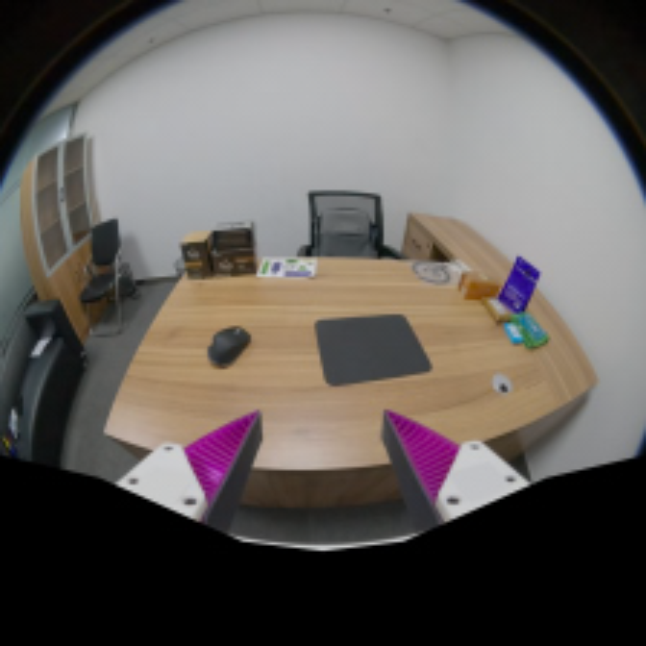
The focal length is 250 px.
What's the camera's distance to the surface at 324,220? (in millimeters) Approximately 1212 millimeters.
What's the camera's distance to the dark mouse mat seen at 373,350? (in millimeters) Approximately 590 millimeters.
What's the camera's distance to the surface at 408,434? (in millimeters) Approximately 121 millimeters.
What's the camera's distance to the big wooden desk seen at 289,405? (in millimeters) Approximately 472 millimeters.
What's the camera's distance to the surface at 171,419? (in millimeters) Approximately 413 millimeters.
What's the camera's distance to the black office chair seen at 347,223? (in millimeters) Approximately 1242 millimeters.
